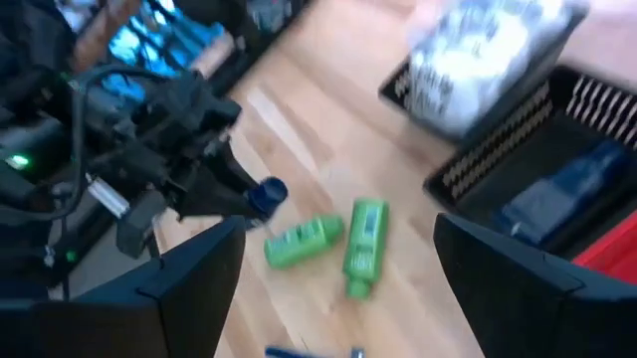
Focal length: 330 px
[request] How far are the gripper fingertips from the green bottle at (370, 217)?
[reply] 22.5 centimeters.
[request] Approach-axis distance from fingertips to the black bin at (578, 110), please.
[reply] 18.5 centimeters along the approach axis.
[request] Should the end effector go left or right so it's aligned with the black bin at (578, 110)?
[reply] Easy: right.
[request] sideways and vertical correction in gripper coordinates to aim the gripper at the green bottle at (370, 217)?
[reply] It's 4.3 centimeters right and 9.7 centimeters down.
